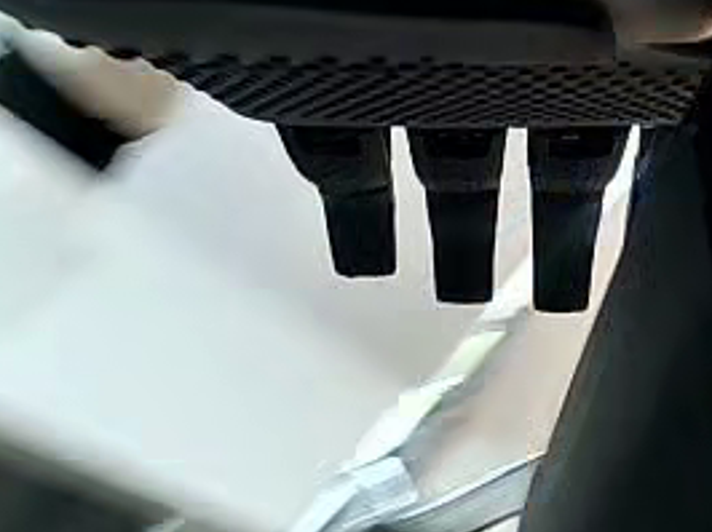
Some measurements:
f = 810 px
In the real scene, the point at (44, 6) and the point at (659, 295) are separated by 2.0 in, point to point.
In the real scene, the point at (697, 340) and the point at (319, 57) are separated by 1.6 in, point to point.
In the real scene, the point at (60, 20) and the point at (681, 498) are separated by 2.4 in, point to point.
